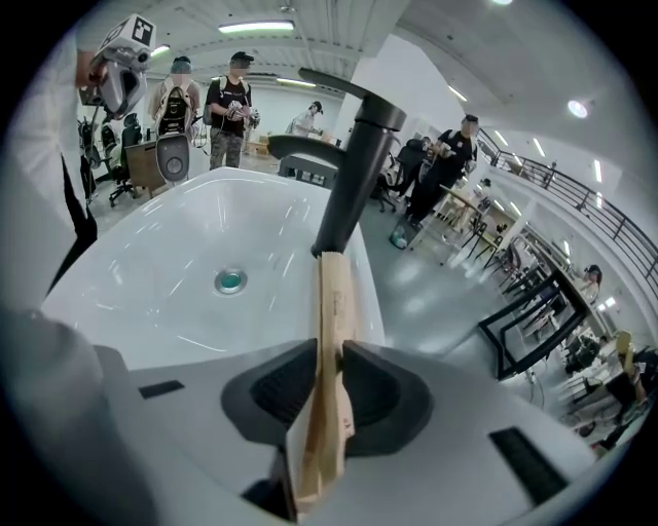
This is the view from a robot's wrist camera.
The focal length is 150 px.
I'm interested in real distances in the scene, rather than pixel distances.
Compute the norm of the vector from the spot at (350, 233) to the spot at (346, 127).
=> ~3.159 metres
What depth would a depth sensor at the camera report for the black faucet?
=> ~0.135 metres
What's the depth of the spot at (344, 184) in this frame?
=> ~0.144 metres
